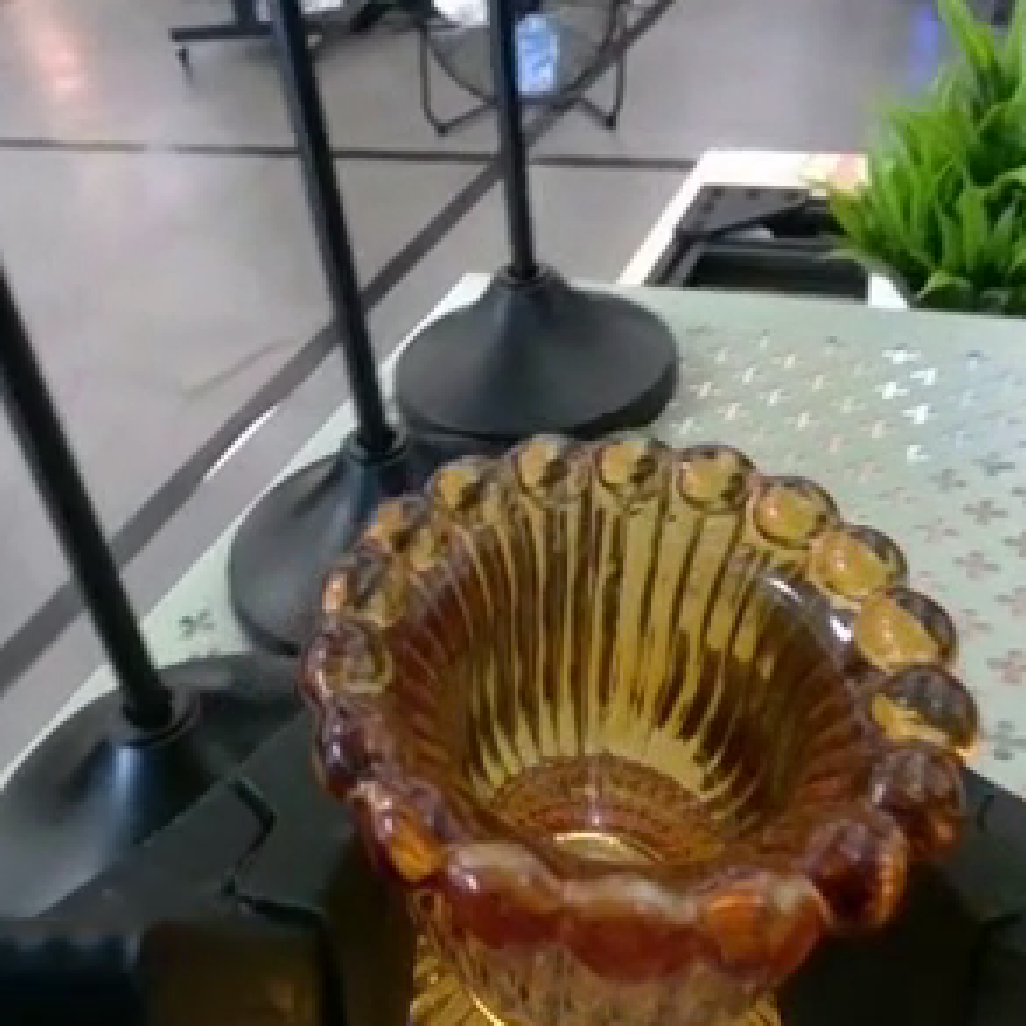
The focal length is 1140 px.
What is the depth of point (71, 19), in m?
4.530
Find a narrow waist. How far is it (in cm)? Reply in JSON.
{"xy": [604, 992], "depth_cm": 7.0}
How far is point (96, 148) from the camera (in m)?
3.504
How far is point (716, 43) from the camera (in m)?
3.610
